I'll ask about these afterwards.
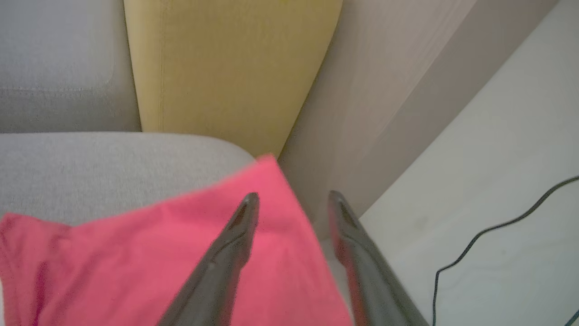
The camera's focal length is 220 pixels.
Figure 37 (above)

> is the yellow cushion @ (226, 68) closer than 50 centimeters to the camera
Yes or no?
yes
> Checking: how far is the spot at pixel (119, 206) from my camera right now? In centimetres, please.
20 centimeters
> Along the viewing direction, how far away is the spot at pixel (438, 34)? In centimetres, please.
33 centimeters
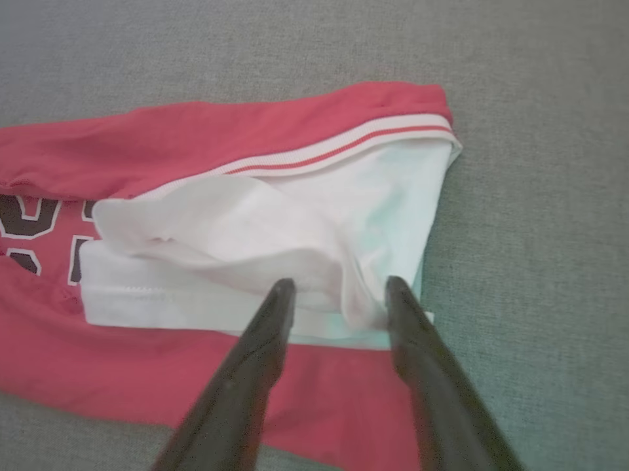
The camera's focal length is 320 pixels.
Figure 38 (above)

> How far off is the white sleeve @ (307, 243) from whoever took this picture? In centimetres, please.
13 centimeters
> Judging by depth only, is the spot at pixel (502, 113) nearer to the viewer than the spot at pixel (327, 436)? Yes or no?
no
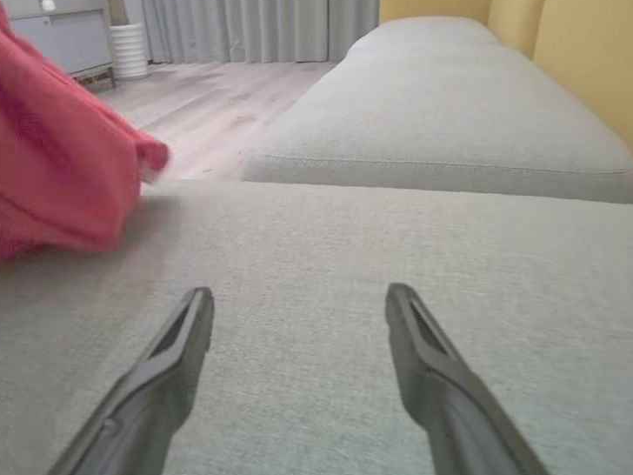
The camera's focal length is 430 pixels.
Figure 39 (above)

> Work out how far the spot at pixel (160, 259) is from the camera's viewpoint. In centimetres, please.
29 centimeters
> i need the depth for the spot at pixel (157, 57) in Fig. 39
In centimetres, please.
395 centimeters
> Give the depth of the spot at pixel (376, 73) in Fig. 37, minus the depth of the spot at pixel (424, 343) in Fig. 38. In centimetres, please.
33 centimeters
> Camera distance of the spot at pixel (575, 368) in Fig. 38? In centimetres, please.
13 centimeters
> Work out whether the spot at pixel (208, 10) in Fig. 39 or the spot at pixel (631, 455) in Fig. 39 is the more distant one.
the spot at pixel (208, 10) in Fig. 39
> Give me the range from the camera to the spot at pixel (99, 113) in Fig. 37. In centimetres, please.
37 centimeters
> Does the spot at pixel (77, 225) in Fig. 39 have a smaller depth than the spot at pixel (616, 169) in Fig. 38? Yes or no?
no
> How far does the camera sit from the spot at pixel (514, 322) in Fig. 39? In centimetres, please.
22 centimeters
